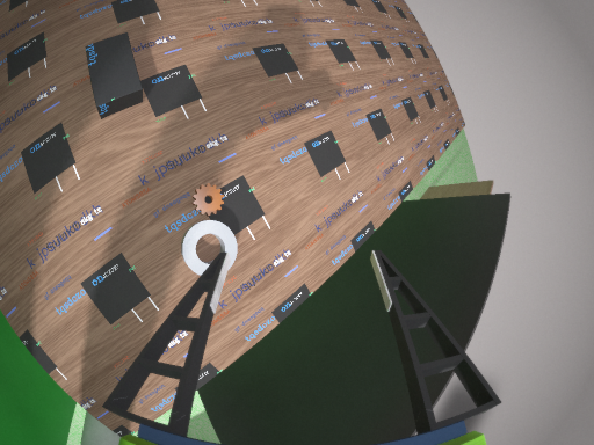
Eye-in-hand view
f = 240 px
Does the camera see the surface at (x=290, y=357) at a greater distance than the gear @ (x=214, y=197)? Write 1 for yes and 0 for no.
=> 1
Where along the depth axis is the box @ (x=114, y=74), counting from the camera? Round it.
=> Roughly 0.16 metres.
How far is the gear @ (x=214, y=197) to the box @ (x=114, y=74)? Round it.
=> That's roughly 0.18 metres.
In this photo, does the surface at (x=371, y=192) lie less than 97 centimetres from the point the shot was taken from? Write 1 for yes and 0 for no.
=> 1
